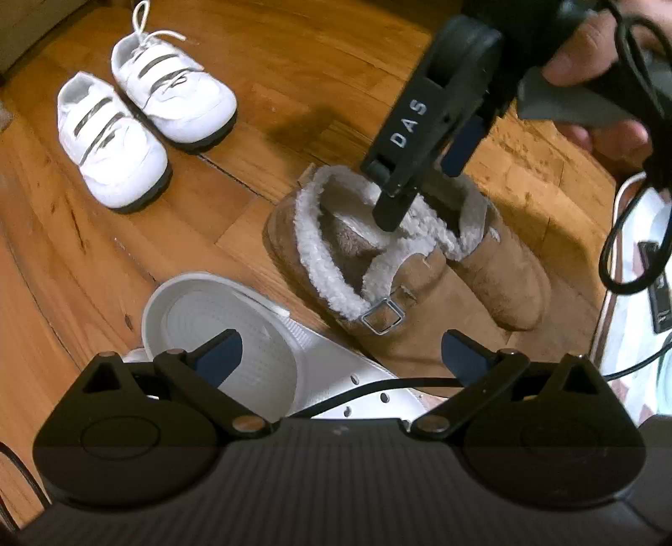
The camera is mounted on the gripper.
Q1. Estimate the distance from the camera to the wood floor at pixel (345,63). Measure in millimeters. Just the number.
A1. 368

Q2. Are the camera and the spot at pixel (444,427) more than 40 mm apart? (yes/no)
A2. yes

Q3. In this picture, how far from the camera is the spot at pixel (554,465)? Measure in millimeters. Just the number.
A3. 42

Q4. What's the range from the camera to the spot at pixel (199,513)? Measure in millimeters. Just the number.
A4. 35

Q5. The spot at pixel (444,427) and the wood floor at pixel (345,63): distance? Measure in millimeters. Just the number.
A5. 442

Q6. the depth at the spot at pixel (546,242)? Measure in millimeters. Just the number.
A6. 313

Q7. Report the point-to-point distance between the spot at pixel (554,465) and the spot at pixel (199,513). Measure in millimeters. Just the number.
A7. 65

